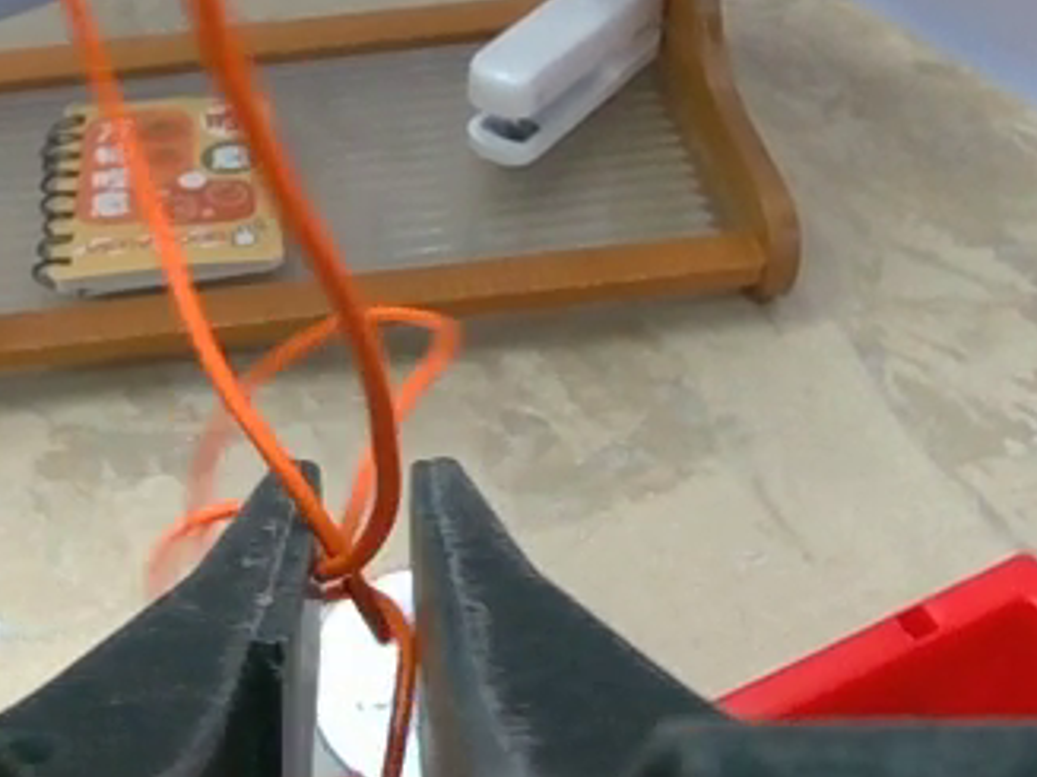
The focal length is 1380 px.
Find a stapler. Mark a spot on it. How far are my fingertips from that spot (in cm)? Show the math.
Where the fingertips would meet: pixel (362, 483), depth: about 15.0 cm
Stapler: pixel (572, 52), depth: about 50.0 cm
Forward = object depth - fingertip depth = 50.0 - 15.0 = 35.0 cm
Right of the fingertips: about 7.2 cm
Down from the fingertips: about -12.1 cm
Straight-line distance = sqrt(forward^2 + right^2 + down^2) = sqrt(35.0^2 + 7.2^2 + (-12.1)^2) = 37.7 cm
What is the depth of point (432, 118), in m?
0.56
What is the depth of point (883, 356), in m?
0.46
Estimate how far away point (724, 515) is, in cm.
41.4
